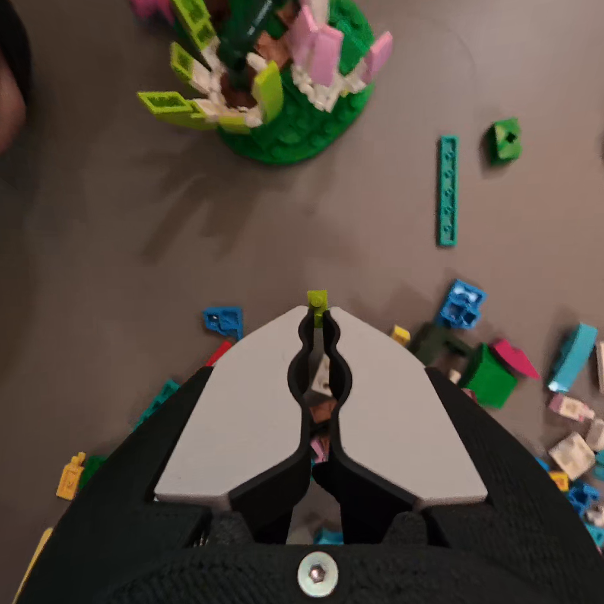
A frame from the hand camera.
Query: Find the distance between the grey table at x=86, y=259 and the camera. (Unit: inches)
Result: 6.8
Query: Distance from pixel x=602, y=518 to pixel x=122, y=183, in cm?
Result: 27.8
